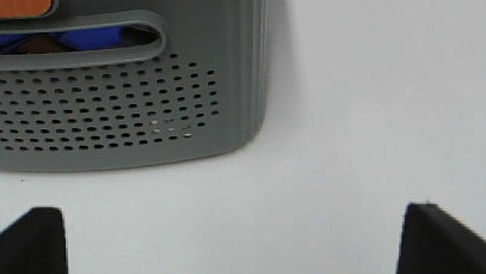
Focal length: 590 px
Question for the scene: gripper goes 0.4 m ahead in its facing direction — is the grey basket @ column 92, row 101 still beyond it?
nope
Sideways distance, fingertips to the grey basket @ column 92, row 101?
84 mm left
